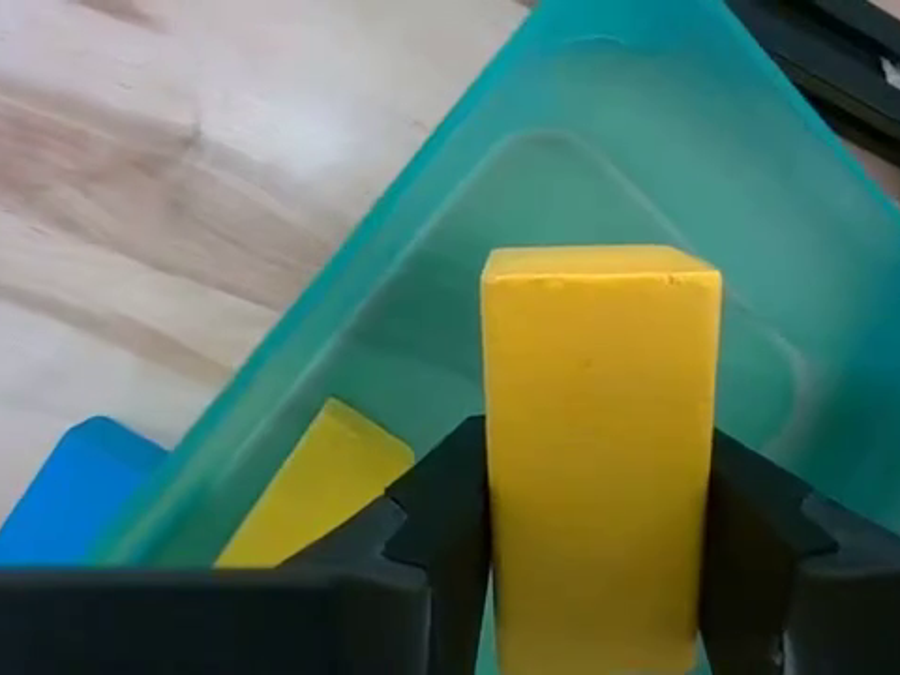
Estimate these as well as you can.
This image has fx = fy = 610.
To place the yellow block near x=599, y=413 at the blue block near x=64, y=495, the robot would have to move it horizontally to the left in the image.
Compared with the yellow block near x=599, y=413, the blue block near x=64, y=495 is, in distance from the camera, farther.
